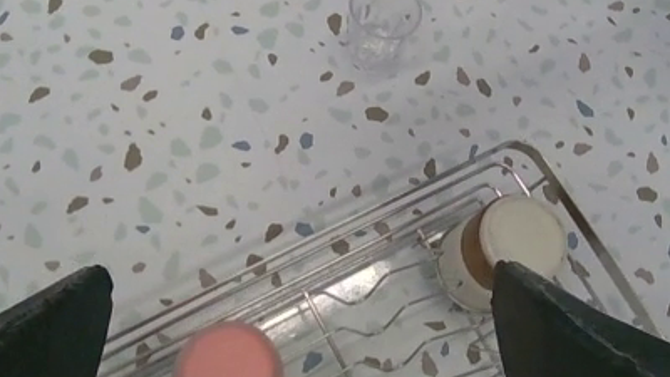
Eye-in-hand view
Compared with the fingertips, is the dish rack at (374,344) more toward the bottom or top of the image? bottom
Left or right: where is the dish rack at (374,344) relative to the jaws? right
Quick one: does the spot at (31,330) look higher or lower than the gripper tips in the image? lower
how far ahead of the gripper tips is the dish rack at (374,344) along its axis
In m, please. 0.161
